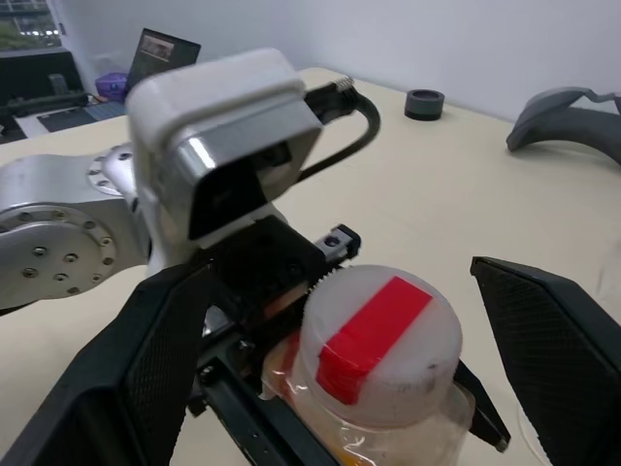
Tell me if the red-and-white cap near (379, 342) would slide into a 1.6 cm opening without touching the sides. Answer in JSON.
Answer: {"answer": false}
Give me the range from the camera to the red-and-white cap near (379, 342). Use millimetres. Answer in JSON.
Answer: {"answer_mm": 90}
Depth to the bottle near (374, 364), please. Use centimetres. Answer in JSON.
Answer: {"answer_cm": 8.5}
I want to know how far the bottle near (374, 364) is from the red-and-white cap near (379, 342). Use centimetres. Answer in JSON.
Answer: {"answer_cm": 0.6}
